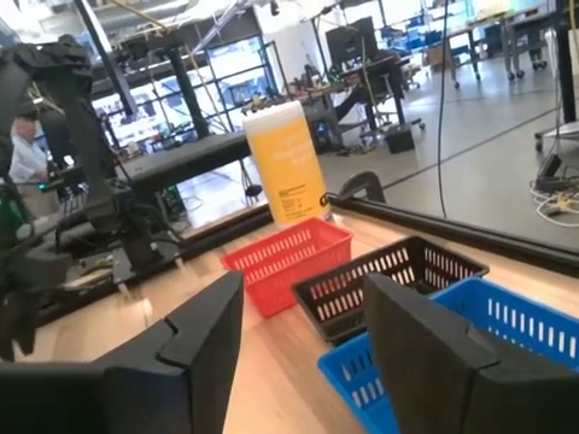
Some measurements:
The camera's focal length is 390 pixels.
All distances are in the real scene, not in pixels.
Let me check the distance from point <262, 138> to point <485, 70>. Answer in a sentence.
The vector from point <262, 138> to point <485, 70> has a length of 4.9 m.
What distance is there between point <382, 37> and point <232, 299>? Answer in a sentence.
Taking depth into account, point <382, 37> and point <232, 299> are 4.6 m apart.
What is the distance between point <485, 158> and point <520, 188>, measured point to point? Answer in a sentence.
As the crow flies, point <485, 158> to point <520, 188> is 0.7 m.
Point <575, 205> is how far from the camera? Answer in a sentence.
The scene depth at point <575, 205> is 2.1 m.
Find the distance between point <262, 138> and the camera. Answer in a sentence.
From the viewpoint of this photo, point <262, 138> is 0.6 m away.
